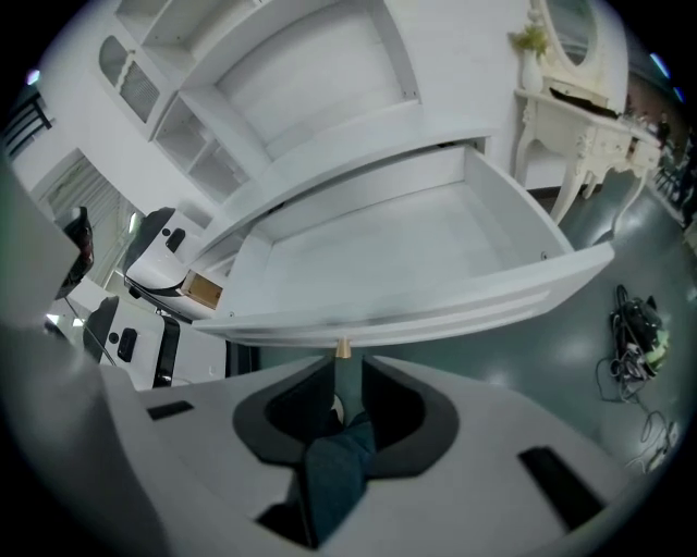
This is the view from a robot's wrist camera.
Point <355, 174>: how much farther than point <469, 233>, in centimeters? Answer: 7.1
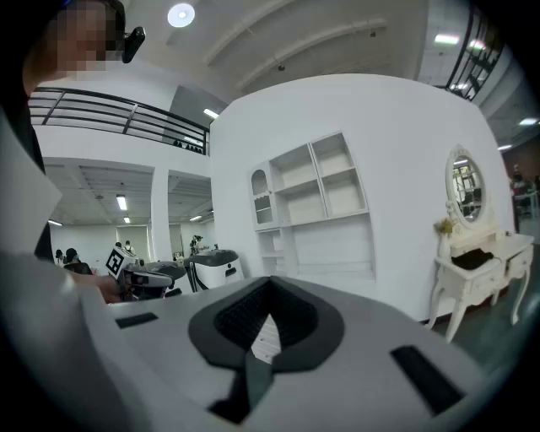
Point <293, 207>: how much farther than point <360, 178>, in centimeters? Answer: 54.2
